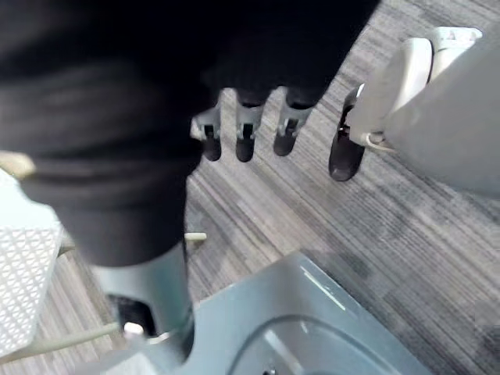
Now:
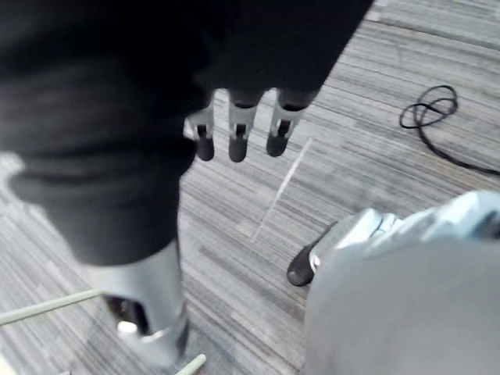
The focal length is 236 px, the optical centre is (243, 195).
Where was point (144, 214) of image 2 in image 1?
on the gripper
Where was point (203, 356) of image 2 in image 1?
[204, 234]
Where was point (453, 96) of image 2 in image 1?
out of view
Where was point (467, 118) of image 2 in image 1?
out of view
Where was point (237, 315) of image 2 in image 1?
[243, 203]
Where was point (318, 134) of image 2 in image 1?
[378, 28]
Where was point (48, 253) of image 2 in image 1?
hidden
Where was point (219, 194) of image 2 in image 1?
hidden
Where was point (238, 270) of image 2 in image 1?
[253, 163]
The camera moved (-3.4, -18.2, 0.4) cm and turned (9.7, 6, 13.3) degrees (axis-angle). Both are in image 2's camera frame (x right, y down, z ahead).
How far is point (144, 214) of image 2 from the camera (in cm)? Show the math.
Same point in image 1: it moves with the camera, so can't triangulate
Depth ≈ 5.4 cm
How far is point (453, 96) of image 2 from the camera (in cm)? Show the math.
Same point in image 1: out of view, so can't triangulate
Depth ≈ 52.7 cm
